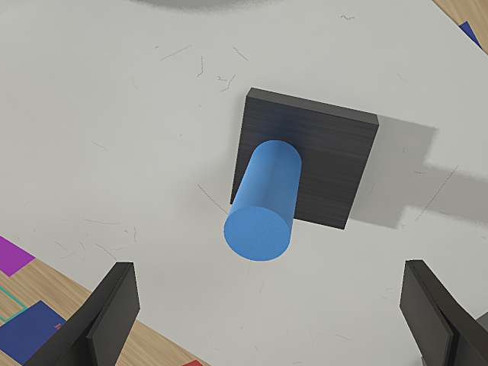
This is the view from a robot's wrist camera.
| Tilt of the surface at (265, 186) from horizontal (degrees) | 90 |
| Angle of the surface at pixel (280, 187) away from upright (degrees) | 0 |
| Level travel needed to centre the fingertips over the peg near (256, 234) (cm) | 0.9 |
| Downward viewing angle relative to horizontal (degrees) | 58 |
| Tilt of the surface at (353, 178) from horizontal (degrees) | 0 |
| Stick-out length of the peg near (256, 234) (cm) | 6.5 |
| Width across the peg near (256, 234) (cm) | 2.8 |
